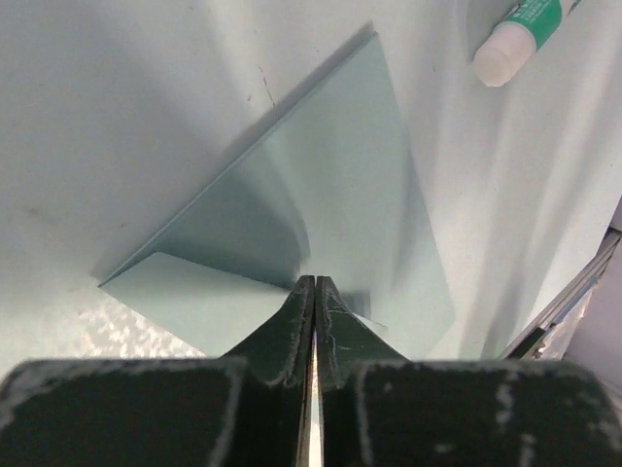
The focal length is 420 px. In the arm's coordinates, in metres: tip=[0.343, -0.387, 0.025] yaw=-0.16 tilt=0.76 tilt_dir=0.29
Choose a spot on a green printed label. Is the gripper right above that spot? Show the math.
Green printed label: pixel (535, 19)
Spot straight below the gripper: (289, 268)
Gap right in the picture ~ 0.114 m
Gap up in the picture ~ 0.079 m
Picture right, in the arm's axes = (cos(yaw), sin(yaw)) = (cos(-0.16), sin(-0.16)) = (0.987, -0.159)
Picture up, in the arm's axes = (-sin(yaw), cos(yaw)) = (0.159, 0.987)
Move = gap right * picture right + gap up * picture up = 0.114 * (0.987, -0.159) + 0.079 * (0.159, 0.987) = (0.125, 0.060) m
Goal = tip + move = (0.343, -0.387) + (0.125, 0.060) = (0.468, -0.327) m
Distance to move = sqrt(0.125**2 + 0.060**2) = 0.139 m
Lined up (within 0.02 m)? 0.139 >= 0.02, so no
